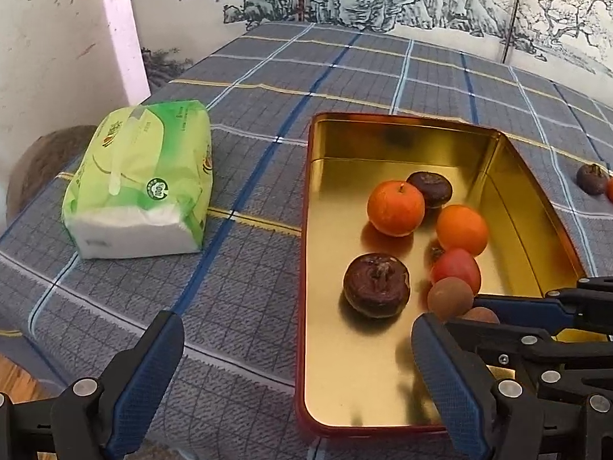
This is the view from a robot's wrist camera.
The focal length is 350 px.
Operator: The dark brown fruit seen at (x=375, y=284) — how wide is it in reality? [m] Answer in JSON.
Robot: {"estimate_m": 0.039}
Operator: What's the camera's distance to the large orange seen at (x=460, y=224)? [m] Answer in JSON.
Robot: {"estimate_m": 0.216}
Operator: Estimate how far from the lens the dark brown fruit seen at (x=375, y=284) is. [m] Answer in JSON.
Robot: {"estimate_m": 0.193}
